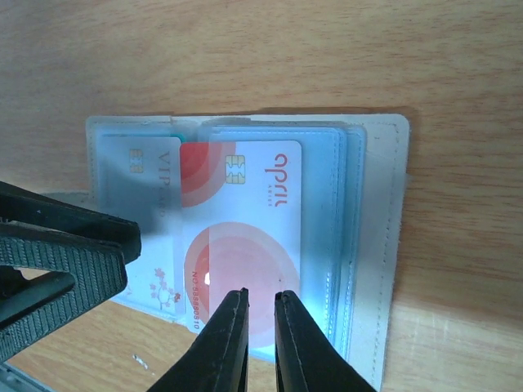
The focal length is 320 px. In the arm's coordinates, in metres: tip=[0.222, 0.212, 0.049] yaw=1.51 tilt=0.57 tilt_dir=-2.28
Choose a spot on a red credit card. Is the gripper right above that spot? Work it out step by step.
Red credit card: at (245, 237)
Where the gripper would land: (296, 276)
Gap right in the image ≈ -0.021 m
Gap up in the image ≈ 0.013 m
Image right, in the arm's axes = (cos(yaw), sin(yaw)) = (cos(1.51), sin(1.51)) = (0.061, 0.998)
Image up, in the arm's axes = (-sin(yaw), cos(yaw)) = (-0.998, 0.061)
Move = gap right × image right + gap up × image up = -0.021 × (0.061, 0.998) + 0.013 × (-0.998, 0.061) = (-0.014, -0.020) m
Target = tip + move = (0.222, 0.212) + (-0.014, -0.020) = (0.208, 0.192) m
Length of the move = √((-0.014)² + (-0.020)²) = 0.024 m
Lined up (within 0.02 m)? 0.024 ≥ 0.02, so no
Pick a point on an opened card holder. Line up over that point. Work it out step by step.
Opened card holder: at (381, 245)
Where the gripper would land: (296, 276)
Gap right in the image ≈ 0.028 m
Gap up in the image ≈ 0.013 m
Image right, in the arm's axes = (cos(yaw), sin(yaw)) = (cos(1.51), sin(1.51)) = (0.061, 0.998)
Image up, in the arm's axes = (-sin(yaw), cos(yaw)) = (-0.998, 0.061)
Move = gap right × image right + gap up × image up = 0.028 × (0.061, 0.998) + 0.013 × (-0.998, 0.061) = (-0.011, 0.029) m
Target = tip + move = (0.222, 0.212) + (-0.011, 0.029) = (0.211, 0.241) m
Length of the move = √((-0.011)² + 0.029²) = 0.031 m
Lined up to begin with (within 0.02 m)? 0.031 ≥ 0.02, so no
